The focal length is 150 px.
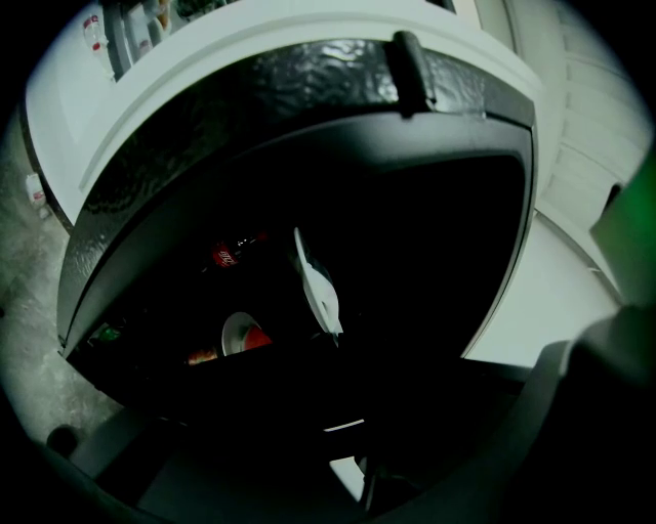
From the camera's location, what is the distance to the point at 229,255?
20.7 cm

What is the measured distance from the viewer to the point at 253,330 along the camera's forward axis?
277mm

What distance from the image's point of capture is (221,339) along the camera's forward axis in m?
0.212

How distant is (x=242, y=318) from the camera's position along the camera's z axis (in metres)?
0.285

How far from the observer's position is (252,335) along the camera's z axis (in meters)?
0.268

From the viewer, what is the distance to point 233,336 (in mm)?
244

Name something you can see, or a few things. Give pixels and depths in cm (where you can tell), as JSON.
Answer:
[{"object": "plate", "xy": [315, 280]}, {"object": "red can", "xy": [226, 253], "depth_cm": 20.3}]
